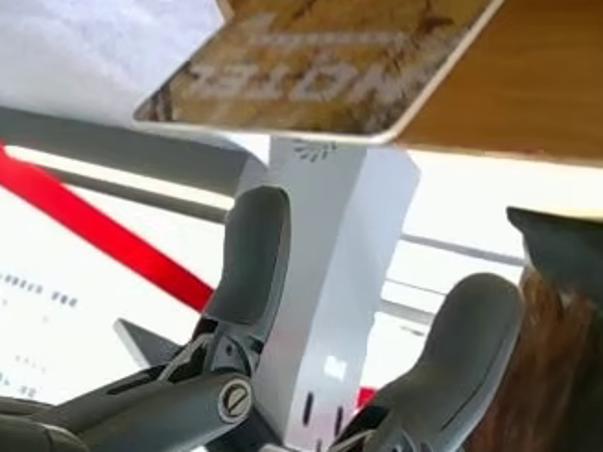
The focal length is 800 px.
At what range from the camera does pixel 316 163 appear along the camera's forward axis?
1.26 meters

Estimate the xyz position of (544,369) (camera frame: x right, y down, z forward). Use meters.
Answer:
(0.189, 0.111, 0.610)

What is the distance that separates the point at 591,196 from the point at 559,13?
37.9 cm

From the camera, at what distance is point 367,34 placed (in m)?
0.12

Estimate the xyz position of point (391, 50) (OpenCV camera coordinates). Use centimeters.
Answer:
(1.3, -2.5, 11.4)

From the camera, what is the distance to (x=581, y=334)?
24.25 inches

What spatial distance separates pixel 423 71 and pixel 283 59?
0.03m

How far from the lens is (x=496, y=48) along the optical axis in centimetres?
14.1

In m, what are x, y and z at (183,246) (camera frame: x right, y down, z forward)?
(-0.409, 0.070, 2.788)

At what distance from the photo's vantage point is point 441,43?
11.1 cm

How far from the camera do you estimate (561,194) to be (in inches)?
20.04

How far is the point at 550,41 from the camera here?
0.14m

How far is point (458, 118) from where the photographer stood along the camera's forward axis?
0.14 metres

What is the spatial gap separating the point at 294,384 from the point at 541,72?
106.5 centimetres

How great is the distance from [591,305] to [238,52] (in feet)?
1.74

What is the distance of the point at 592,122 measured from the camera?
0.409 ft
